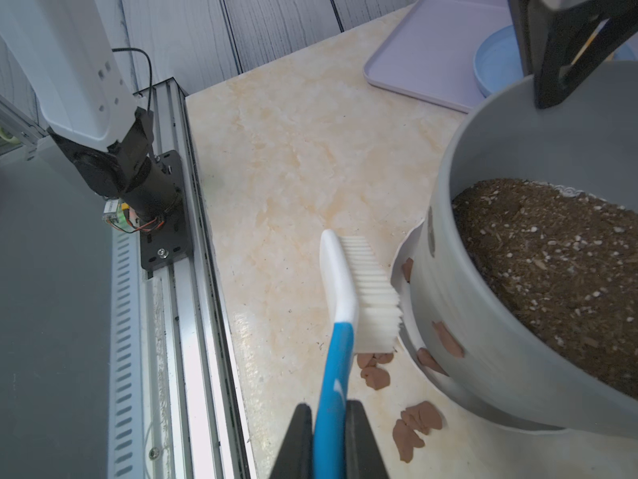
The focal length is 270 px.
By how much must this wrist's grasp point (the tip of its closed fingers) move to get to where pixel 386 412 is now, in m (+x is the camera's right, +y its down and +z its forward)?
(0.062, 0.097, 0.152)

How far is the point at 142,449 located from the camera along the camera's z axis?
0.27 meters

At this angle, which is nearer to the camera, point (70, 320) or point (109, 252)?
point (70, 320)

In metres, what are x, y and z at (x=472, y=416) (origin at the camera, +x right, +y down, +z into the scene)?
(0.138, 0.147, 0.231)

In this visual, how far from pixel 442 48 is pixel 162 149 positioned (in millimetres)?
508

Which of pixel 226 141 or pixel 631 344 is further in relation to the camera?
pixel 226 141

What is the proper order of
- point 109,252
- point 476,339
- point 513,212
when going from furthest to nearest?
point 109,252 > point 513,212 > point 476,339

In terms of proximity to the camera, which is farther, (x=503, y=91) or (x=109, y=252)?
(x=109, y=252)

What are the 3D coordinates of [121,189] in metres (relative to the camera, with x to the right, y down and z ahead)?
(-0.236, -0.055, 0.328)

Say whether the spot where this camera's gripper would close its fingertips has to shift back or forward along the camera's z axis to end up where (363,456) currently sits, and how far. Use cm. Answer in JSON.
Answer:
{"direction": "back", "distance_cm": 2.8}

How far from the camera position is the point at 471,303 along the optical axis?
0.12 metres

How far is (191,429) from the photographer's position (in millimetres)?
269

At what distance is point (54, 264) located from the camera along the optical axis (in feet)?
1.33

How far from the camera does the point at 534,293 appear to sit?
0.589 feet

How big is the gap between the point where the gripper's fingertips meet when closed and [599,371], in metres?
0.18

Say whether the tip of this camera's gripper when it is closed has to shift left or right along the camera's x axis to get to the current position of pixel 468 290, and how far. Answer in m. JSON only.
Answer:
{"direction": "right", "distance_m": 0.067}

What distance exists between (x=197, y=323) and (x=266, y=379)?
0.360 ft

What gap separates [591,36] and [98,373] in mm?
504

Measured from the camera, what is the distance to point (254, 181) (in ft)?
1.35

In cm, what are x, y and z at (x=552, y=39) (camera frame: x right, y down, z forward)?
(12.1, -9.6, 14.2)

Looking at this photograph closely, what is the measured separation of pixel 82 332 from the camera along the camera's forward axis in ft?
1.13

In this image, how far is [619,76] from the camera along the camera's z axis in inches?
6.43

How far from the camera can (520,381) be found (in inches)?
4.95

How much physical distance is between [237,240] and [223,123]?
234 millimetres

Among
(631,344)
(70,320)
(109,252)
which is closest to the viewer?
(631,344)

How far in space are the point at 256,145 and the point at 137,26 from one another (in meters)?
0.32

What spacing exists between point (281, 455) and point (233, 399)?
24.7 centimetres
